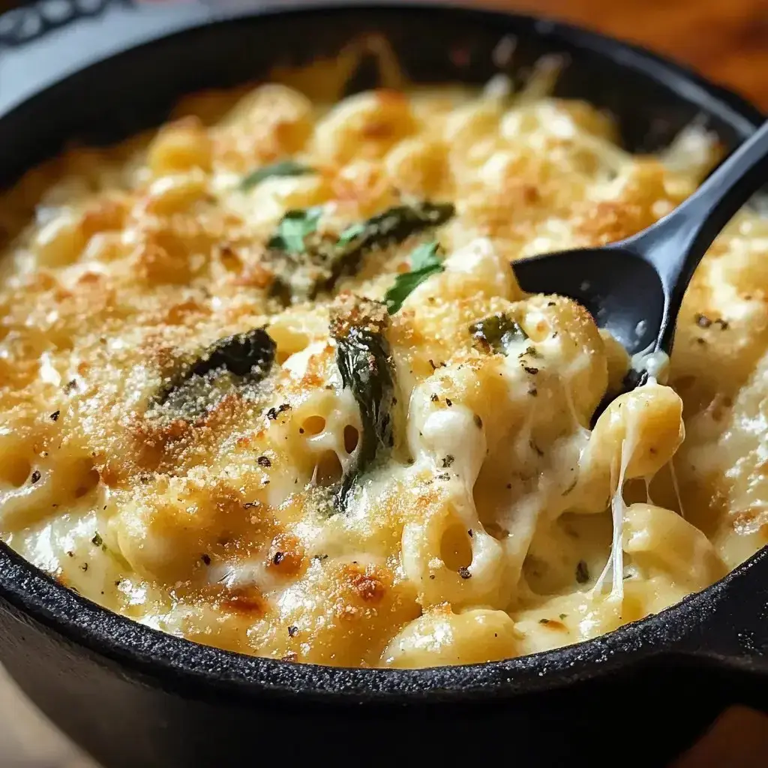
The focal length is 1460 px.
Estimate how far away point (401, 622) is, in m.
0.288
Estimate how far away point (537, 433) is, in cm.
30.9
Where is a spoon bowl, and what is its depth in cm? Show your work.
Pixel: (604, 289)
Endpoints: (519, 261), (662, 316)
Size in pixels = sqrt((662 - 519)^2 + (316 - 261)^2) = 153 px
Physical size ≈ 3.6 cm
Depth = focal length * physical size / size in pixels = 1460 * 3.6 / 153 = 34.4 cm
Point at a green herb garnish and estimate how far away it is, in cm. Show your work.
Pixel: (364, 380)
Endpoints: (346, 508), (362, 298)
Size in pixels = sqrt((362 - 346)^2 + (508 - 298)^2) = 211 px
Physical size ≈ 4.4 cm
Depth = focal length * physical size / size in pixels = 1460 * 4.4 / 211 = 30.4 cm
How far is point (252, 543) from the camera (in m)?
0.295
